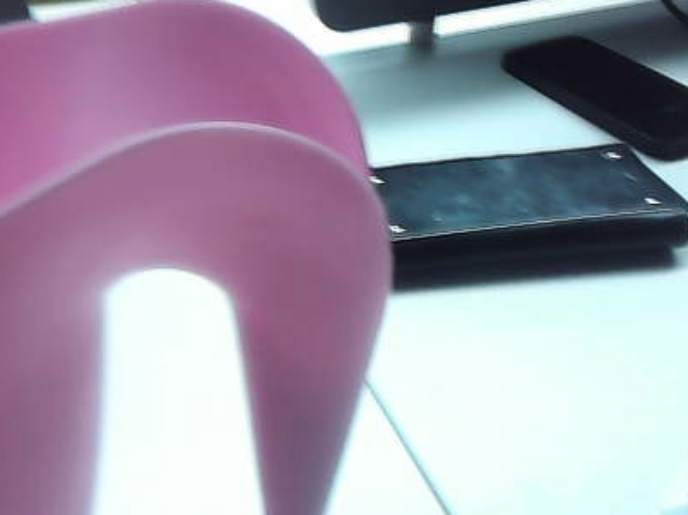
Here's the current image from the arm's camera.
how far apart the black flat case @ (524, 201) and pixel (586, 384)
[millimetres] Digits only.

112

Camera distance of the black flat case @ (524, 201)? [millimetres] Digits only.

429

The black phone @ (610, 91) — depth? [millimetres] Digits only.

567

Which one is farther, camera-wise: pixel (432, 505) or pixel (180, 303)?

pixel (180, 303)

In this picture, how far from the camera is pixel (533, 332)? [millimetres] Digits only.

386

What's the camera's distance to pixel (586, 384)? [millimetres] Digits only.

360

